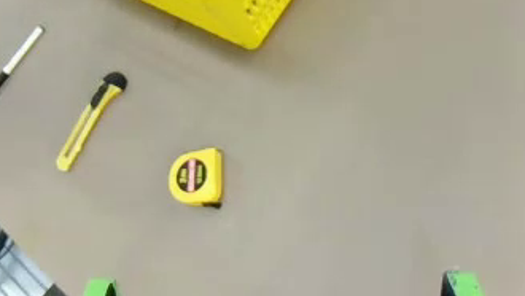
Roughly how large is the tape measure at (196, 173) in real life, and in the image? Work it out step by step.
True size ≈ 6.2 cm
Edges: (196, 150), (196, 206)
Apparent size = 206 - 150 = 56 px
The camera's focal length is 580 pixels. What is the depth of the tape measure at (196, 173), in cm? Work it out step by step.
Depth = focal length · true size / apparent size = 580 · 6.2 / 56 = 64.2 cm
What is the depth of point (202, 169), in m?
0.625
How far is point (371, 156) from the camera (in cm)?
60.4
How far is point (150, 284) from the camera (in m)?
0.609
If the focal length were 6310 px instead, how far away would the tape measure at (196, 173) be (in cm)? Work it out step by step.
Depth = focal length · true size / apparent size = 6310 · 6.2 / 56 = 698.6 cm
